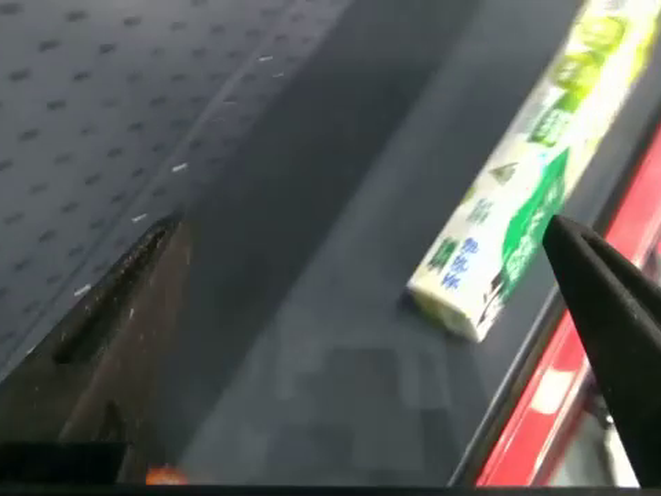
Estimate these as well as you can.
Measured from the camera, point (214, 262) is 36.2 cm away.
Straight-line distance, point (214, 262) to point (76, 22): 18.2 cm.
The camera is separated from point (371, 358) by 28.5 cm.
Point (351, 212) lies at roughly 34.0 cm from the camera.
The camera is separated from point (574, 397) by 25.9 cm.
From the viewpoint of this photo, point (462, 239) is 24.4 cm away.
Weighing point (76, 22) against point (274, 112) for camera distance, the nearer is point (76, 22).
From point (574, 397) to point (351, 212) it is 18.7 cm.
